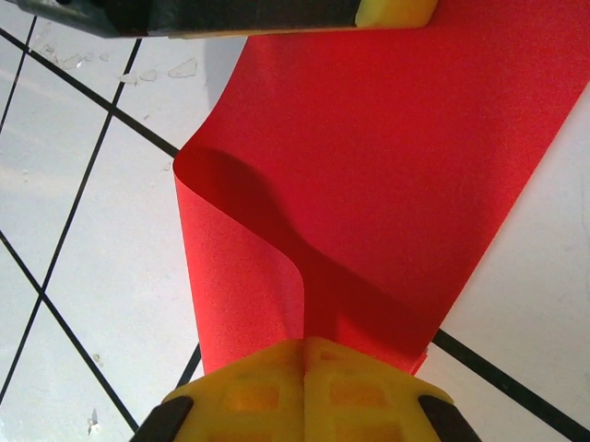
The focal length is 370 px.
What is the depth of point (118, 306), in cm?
15.1
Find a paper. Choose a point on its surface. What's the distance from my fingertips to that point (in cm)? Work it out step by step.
Where the fingertips would meet: at (302, 359), depth ≈ 9.3 cm
Paper: at (396, 157), depth ≈ 9.3 cm
Forward = object depth - fingertip depth = 9.3 - 9.3 = 0.0 cm
Right of the fingertips ≈ 2.4 cm
Down from the fingertips ≈ -5.2 cm
Total distance = √(forward² + right² + down²) = √(0.0² + 2.4² + (-5.2)²) = 5.7 cm
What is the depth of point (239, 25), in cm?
6.2
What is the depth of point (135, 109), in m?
0.153
